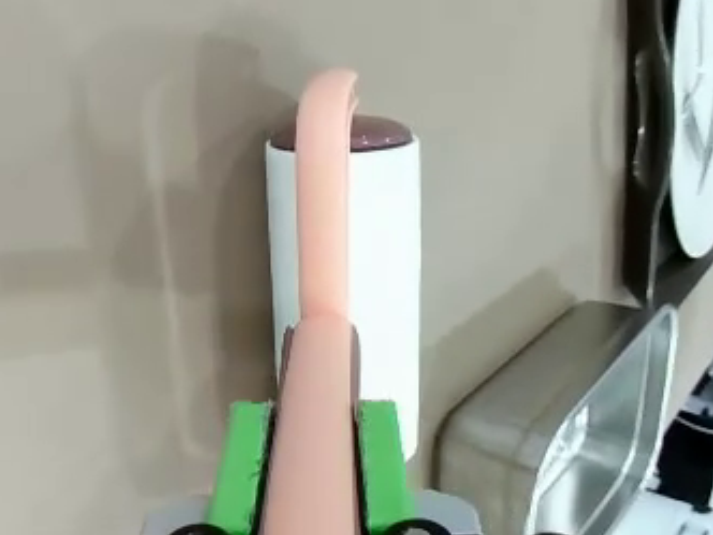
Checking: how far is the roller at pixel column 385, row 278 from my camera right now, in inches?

8.1 in.

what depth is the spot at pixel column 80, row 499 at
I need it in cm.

19.9 cm.

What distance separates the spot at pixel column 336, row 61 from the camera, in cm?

24.6 cm.

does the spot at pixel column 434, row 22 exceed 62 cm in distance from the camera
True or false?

False.

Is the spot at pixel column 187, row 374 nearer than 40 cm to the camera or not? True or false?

True.

